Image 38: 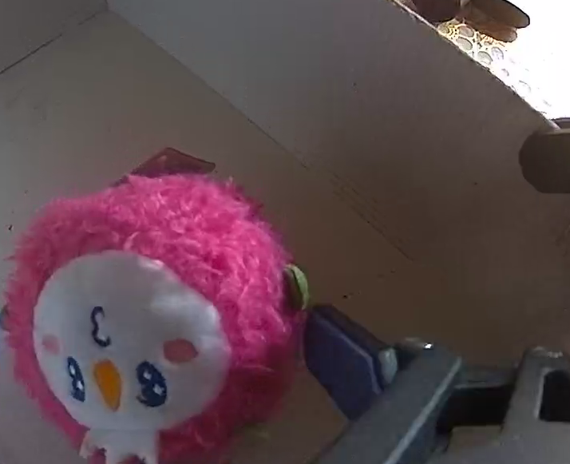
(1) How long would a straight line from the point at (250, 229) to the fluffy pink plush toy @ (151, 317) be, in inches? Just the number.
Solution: 1.4
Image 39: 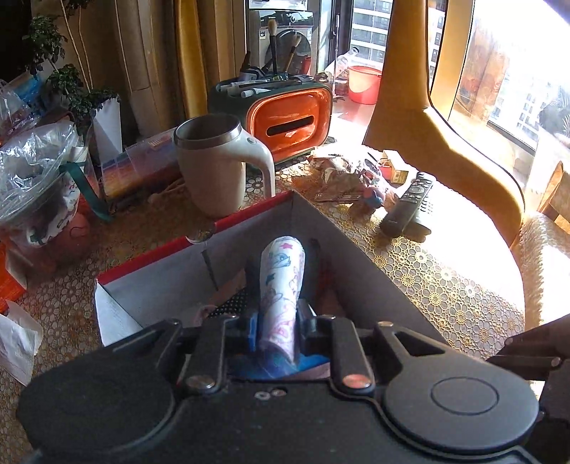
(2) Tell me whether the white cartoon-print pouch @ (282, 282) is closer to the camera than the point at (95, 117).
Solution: yes
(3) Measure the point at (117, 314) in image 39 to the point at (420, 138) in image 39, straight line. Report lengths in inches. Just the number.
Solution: 33.8
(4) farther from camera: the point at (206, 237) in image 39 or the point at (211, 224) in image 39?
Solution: point at (211, 224) in image 39
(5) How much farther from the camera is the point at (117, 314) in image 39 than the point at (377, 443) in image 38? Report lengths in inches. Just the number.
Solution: 4.8
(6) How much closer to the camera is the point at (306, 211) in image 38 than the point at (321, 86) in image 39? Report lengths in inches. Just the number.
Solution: 4.9
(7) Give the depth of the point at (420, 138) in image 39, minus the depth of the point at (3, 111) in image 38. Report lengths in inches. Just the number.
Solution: 17.3
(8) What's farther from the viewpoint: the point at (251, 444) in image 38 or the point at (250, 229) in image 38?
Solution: point at (251, 444) in image 38
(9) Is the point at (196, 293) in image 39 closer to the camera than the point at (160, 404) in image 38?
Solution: no
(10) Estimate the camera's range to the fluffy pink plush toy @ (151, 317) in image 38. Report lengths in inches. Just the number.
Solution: 5.7
